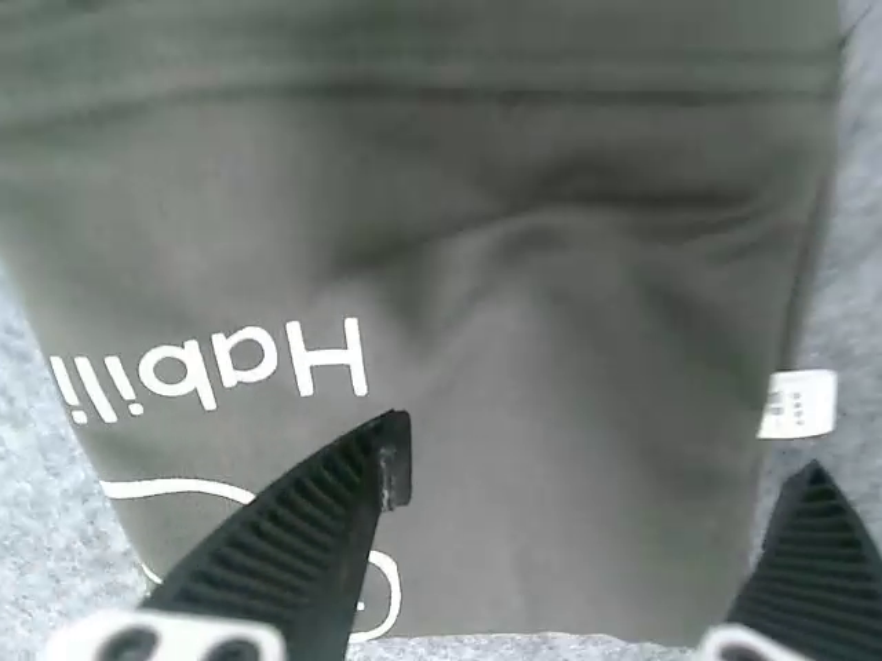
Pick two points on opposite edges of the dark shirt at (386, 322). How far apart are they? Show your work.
Actual size ≈ 18.0 cm
Opposite edges: (31, 322), (794, 322)
Apparent size = 794 − 31 = 763 px
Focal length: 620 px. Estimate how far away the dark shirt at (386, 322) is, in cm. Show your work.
Distance = focal length × actual size ÷ apparent size = 620 × 18.0 ÷ 763 = 14.6 cm
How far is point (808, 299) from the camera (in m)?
0.14
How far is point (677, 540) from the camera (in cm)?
15.9
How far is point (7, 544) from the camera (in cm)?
18.7
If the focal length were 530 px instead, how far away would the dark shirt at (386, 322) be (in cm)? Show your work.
Distance = focal length × actual size ÷ apparent size = 530 × 18.0 ÷ 763 = 12.5 cm
